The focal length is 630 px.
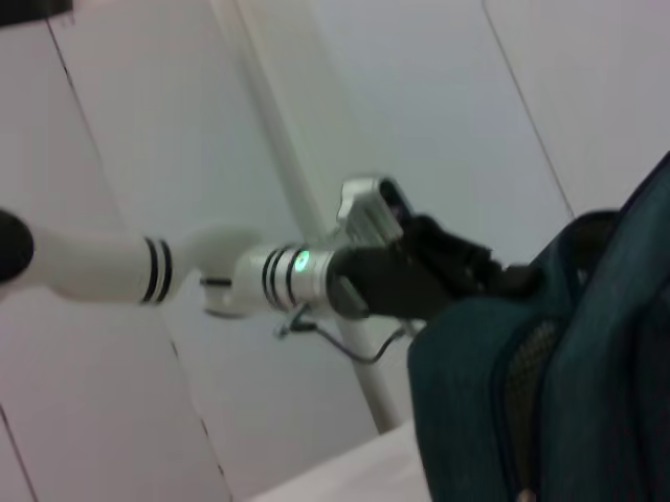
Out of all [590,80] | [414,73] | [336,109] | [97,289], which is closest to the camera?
[97,289]

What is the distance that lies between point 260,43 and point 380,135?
459mm

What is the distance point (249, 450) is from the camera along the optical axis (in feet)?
4.638

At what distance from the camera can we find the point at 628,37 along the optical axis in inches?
23.06

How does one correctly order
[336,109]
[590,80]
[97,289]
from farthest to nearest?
1. [336,109]
2. [590,80]
3. [97,289]

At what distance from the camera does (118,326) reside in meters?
1.399

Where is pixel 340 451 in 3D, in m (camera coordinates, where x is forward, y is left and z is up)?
(1.434, 0.003, -0.447)

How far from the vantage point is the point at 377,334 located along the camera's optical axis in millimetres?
1377

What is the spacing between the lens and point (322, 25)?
3.523ft

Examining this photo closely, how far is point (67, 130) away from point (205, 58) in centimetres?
34.0

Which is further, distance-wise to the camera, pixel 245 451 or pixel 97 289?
pixel 245 451

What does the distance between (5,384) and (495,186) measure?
1.109 m

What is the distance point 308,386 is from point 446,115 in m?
0.786

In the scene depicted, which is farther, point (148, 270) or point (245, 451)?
point (245, 451)

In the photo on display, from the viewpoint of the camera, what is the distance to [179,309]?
1.417 metres

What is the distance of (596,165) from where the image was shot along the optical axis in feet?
2.200

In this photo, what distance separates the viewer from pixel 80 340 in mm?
1384

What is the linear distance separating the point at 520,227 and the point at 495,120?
13.8cm

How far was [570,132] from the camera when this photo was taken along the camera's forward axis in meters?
0.685

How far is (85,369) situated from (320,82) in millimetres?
798

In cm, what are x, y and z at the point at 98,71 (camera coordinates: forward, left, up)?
(140.3, 53.3, 39.9)

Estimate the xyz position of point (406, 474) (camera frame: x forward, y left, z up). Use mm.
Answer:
(661, -67, -230)
